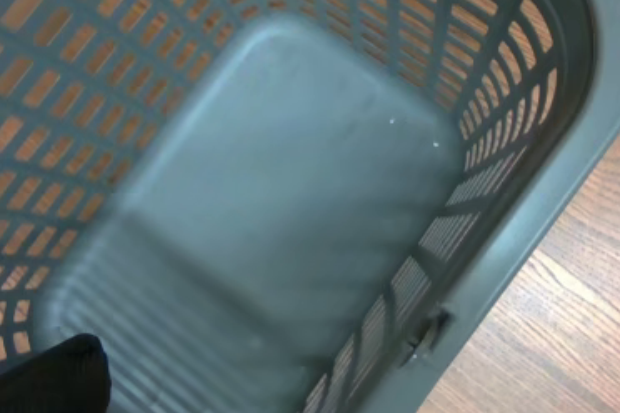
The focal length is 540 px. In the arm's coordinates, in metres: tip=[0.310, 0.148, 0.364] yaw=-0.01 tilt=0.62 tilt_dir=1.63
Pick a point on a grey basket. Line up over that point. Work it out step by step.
Grey basket: at (397, 15)
Where the gripper would land: (400, 284)
Offset right in the picture ≈ -0.002 m
Offset up in the picture ≈ 0.178 m
Picture right, in the arm's axes = (cos(yaw), sin(yaw)) = (cos(-0.01), sin(-0.01)) = (1.000, -0.010)
Picture up, in the arm's axes = (-sin(yaw), cos(yaw)) = (0.010, 1.000)
Move = offset right * picture right + offset up * picture up = -0.002 * (1.000, -0.010) + 0.178 * (0.010, 1.000) = (0.000, 0.178) m
Goal = tip + move = (0.310, 0.148) + (0.000, 0.178) = (0.310, 0.326) m
Length of the move = sqrt(0.000^2 + 0.178^2) = 0.178 m
Lined up before the move (within 0.02 m)? 0.178 >= 0.02, so no
